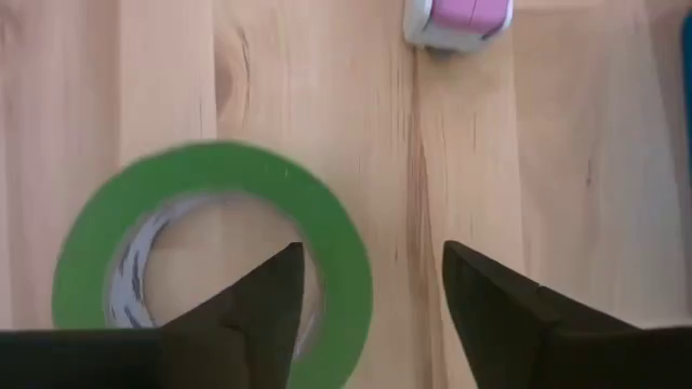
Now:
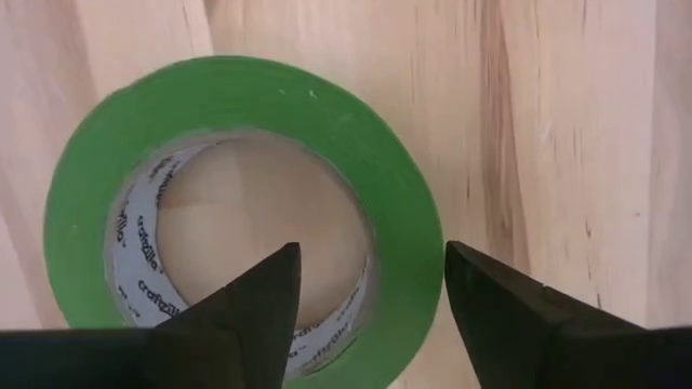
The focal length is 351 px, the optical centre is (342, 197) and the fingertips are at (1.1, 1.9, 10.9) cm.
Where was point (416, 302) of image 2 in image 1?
[351, 334]
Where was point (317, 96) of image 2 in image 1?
[290, 173]
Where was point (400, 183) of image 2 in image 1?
[344, 241]
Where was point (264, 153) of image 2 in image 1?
[243, 212]
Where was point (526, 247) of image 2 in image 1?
[439, 302]
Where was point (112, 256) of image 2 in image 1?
[112, 282]
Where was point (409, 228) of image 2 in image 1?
[348, 277]
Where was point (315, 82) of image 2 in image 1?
[289, 163]
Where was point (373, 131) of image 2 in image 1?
[327, 201]
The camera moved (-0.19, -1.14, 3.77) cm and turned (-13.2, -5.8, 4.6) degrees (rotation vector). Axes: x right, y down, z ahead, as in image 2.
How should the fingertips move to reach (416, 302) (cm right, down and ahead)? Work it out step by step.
Same point in image 1: (351, 334)
Lens distortion: small
Corrected for the turn = (351, 334) rotated by (13.2, 5.8, -4.6) degrees = (393, 245)
Shift in y = 245 - 302 = -57 px
Pixels from centre = 245 - 197 = 48 px
Depth = (focal length · move down - pixels from centre · move ahead) / shift = (351 · (-1.14) - 48 · 3.77) / (-57) = (-400.14 - 180.96) / (-57) = -581.1 / (-57) = 10.2 cm
Right of the camera = (x - centre x) · depth / focal length = (416 - 342) · 10.2 / 351 = 2.2 cm
Down from the camera = (y - centre y) · depth / focal length = (302 - 197) · 10.2 / 351 = 3.1 cm
Offset = (right, down, depth) - fingertips = (2.2, 3.1, 10.2) - (1.1, 1.9, 10.9) = (1.1, 1.2, -0.7) cm
Is that point where the fingertips would close? yes
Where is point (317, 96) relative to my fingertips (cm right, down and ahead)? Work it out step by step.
Same point in image 1: (290, 173)
Lens distortion: small
Corrected for the turn = (290, 173) rotated by (13.2, 5.8, -4.6) degrees = (319, 93)
Shift in y = 93 - 96 = -3 px, too small to triangulate
Estimated depth ≈ 9.1 cm
Right of the camera = (x - centre x) · depth / focal length = (317 - 342) · 9.1 / 351 = -0.6 cm
Down from the camera = (y - centre y) · depth / focal length = (96 - 197) · 9.1 / 351 = -2.6 cm
Offset = (right, down, depth) - fingertips = (-0.6, -2.6, 9.1) - (1.1, 1.9, 10.9) = (-1.7, -4.5, -1.8) cm
Is that point where the fingertips would close? no
